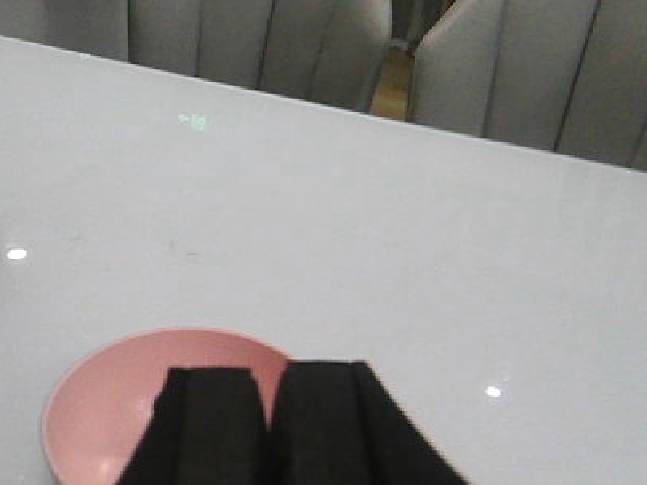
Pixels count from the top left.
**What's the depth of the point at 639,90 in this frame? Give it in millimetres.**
1252 mm

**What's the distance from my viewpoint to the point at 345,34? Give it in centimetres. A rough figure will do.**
133 cm

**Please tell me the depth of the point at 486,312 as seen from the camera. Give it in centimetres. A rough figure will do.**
59 cm

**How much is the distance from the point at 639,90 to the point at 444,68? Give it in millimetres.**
293 mm

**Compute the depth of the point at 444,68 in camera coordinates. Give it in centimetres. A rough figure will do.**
125 cm

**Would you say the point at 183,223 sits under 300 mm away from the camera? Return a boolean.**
false

